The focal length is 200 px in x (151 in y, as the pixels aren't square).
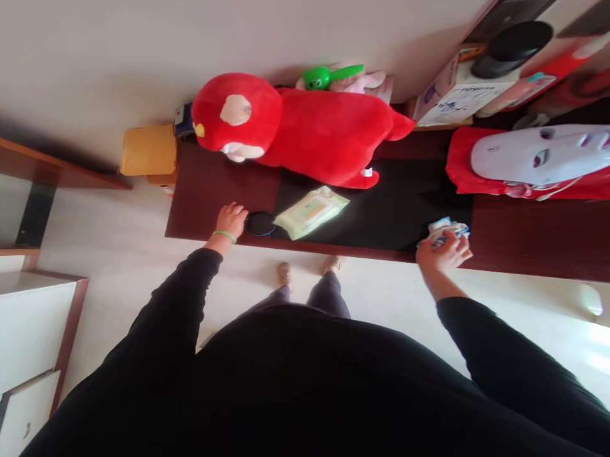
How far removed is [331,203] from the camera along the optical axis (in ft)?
1.83

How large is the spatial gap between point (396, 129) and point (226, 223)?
49.9cm

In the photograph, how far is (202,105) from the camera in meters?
0.37

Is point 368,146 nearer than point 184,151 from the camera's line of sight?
Yes

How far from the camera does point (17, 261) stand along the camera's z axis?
3.315 ft

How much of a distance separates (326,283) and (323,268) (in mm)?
535

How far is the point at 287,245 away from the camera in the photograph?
60.2cm

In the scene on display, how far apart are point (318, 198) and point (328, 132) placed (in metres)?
0.19

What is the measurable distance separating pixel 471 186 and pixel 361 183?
0.29m

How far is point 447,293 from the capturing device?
1.615 feet

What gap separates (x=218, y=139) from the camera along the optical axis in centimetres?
40.6

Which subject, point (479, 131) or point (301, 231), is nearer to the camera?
point (301, 231)

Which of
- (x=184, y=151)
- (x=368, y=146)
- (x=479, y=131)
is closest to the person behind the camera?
(x=368, y=146)

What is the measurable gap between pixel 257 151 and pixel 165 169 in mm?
450

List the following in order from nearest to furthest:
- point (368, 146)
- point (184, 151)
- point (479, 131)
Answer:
point (368, 146) < point (184, 151) < point (479, 131)

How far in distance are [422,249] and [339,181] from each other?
320mm

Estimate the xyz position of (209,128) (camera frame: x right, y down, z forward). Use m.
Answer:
(-0.202, -0.284, 0.390)

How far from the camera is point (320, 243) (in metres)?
0.64

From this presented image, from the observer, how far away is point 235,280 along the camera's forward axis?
1172 millimetres

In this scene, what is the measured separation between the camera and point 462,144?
2.192 ft

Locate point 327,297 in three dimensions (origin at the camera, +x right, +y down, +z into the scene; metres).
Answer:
(0.077, 0.333, 0.759)

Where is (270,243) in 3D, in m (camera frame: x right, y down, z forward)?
(-0.103, 0.061, 0.583)
